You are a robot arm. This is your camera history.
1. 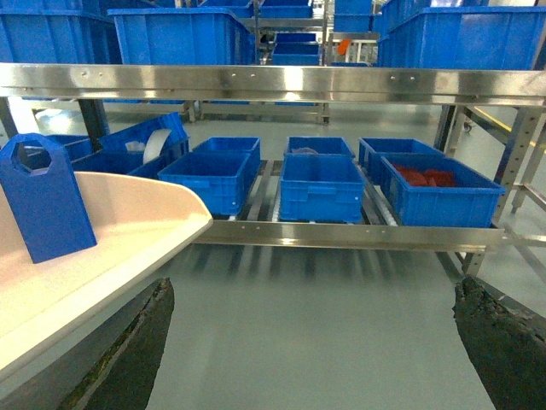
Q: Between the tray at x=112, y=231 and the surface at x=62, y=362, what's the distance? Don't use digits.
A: Twenty-five centimetres.
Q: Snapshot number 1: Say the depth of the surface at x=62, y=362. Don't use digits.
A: Seven centimetres.
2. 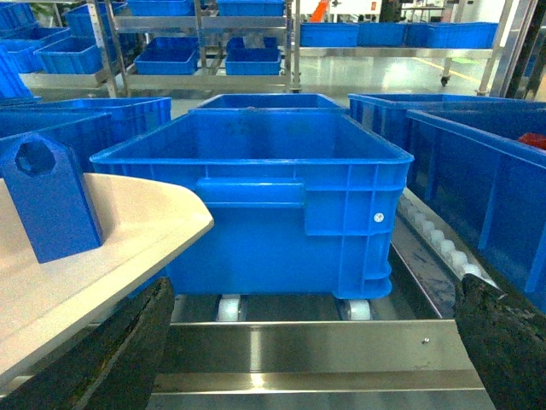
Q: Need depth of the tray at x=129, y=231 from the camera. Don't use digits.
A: Thirty-one centimetres.
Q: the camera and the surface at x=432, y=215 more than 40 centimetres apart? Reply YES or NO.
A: YES.
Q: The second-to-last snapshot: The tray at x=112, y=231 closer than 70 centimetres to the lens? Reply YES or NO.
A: YES.
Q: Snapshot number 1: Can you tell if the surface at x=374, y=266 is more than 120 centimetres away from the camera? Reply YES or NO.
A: YES.
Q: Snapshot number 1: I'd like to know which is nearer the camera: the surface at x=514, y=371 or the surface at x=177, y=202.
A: The surface at x=514, y=371.
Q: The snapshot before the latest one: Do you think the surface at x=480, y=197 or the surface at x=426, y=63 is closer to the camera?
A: The surface at x=426, y=63.
